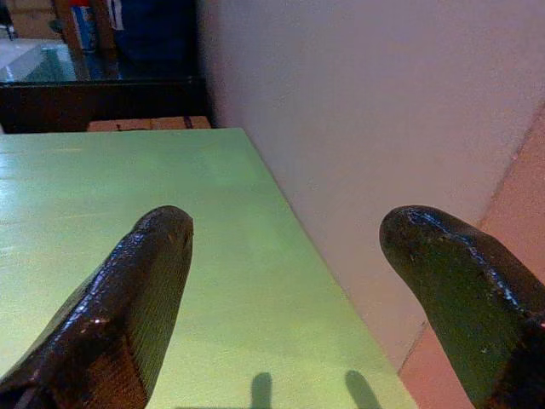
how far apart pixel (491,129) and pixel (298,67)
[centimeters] That's roughly 26.6 centimeters.
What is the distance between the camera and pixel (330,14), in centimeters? It's about 31.5 centimeters away.
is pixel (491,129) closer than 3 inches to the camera no
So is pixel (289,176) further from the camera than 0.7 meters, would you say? no
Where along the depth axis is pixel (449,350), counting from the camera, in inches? About 3.1 inches from the camera.
